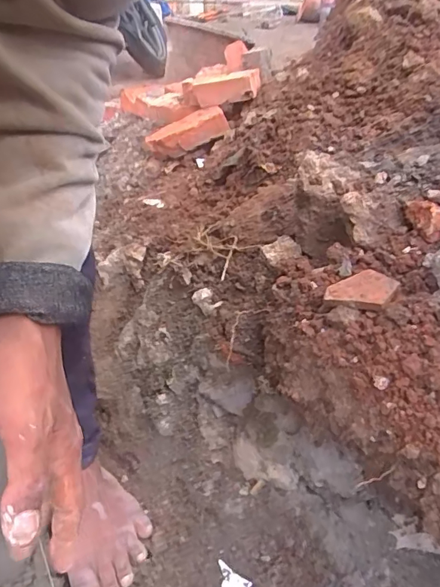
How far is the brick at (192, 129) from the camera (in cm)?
83.0
